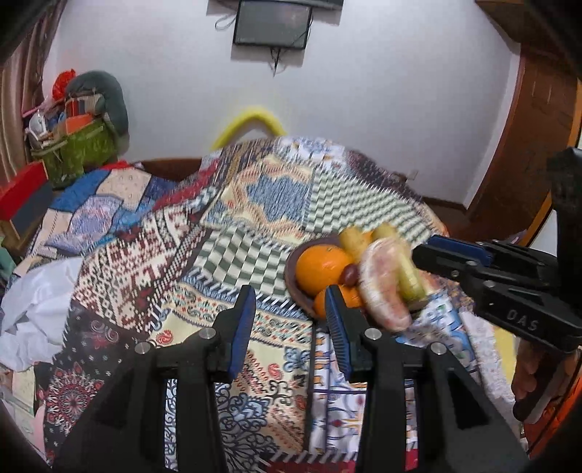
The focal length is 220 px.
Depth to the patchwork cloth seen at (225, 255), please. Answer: about 26.5 cm
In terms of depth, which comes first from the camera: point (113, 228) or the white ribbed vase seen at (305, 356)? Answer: no white ribbed vase in view
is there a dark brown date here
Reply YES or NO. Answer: YES
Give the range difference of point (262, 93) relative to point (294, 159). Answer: about 61.5 cm
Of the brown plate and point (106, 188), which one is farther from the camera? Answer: point (106, 188)
